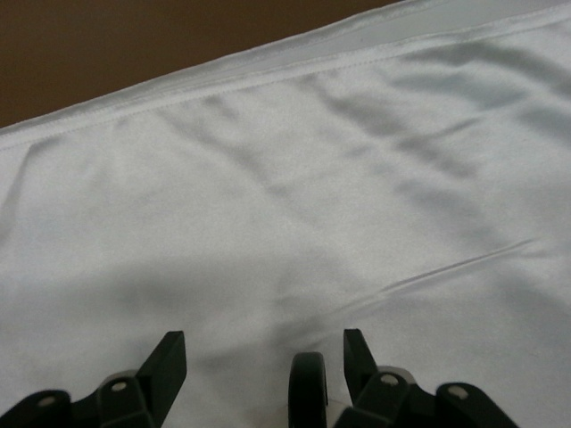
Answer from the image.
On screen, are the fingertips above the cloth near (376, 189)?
no
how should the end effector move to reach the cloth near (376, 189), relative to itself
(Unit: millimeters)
right: 66 / up: 70 / forward: 58
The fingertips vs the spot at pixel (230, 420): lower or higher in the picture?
higher
